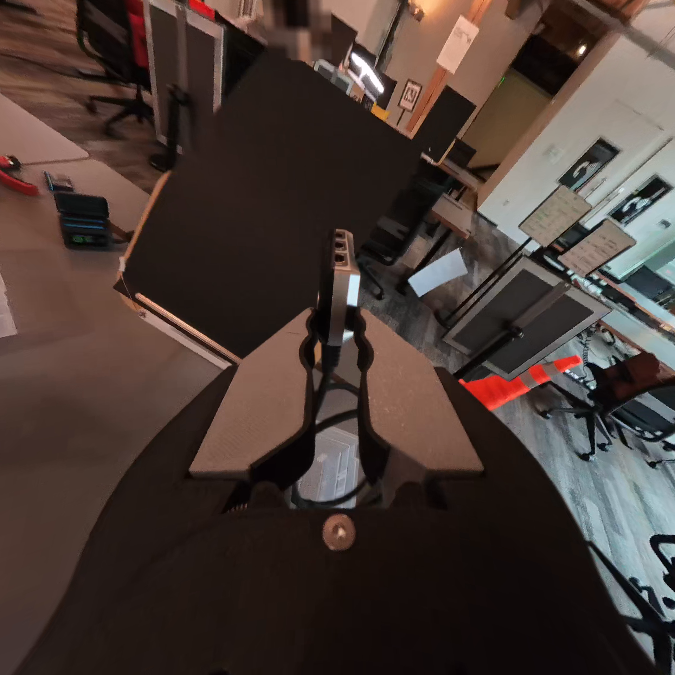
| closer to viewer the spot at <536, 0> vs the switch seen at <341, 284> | the switch seen at <341, 284> |
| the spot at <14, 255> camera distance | 502 millimetres |
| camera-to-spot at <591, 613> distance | 44 millimetres |
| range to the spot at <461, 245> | 4211 millimetres |
